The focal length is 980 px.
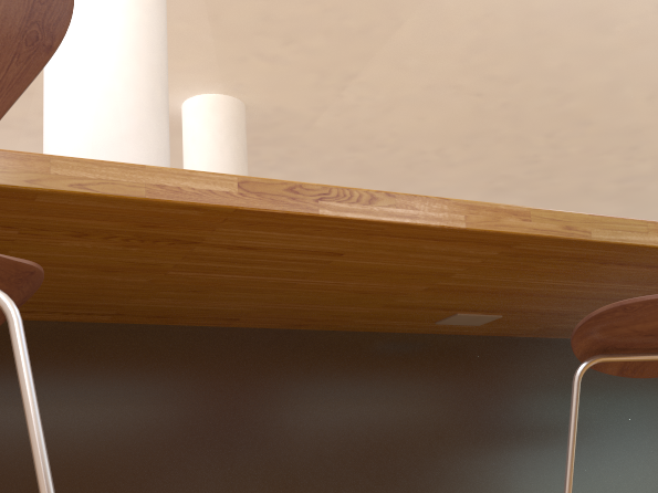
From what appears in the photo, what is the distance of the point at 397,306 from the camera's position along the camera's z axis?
197cm

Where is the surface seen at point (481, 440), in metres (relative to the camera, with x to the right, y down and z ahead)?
(0.35, 0.45, 2.24)

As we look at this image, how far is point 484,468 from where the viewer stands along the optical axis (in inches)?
87.4

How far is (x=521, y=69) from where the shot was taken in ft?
21.4

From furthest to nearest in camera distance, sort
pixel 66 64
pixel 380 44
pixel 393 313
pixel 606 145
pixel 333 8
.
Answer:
pixel 606 145, pixel 380 44, pixel 333 8, pixel 66 64, pixel 393 313

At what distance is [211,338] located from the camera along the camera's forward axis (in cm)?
203

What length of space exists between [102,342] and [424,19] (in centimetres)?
440

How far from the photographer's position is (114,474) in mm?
1873

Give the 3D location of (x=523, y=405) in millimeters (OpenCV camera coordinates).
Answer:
(467, 380, 2316)

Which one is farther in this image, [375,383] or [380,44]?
[380,44]

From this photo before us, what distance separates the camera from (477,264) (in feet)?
5.52

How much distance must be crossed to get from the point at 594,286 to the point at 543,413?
54 centimetres

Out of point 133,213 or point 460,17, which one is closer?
point 133,213

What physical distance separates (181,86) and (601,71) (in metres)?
2.79

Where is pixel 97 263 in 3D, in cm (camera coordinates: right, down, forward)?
(-36, 3, 154)

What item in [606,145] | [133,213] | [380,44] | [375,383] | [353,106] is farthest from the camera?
[606,145]

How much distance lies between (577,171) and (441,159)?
4.05 feet

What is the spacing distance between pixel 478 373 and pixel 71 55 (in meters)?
1.89

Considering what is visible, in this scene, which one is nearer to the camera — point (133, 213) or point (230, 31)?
point (133, 213)

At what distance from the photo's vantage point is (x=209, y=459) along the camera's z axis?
196 cm

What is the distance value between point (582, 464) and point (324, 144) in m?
5.34

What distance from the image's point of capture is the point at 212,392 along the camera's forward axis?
78.8 inches

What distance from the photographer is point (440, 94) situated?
6811 mm
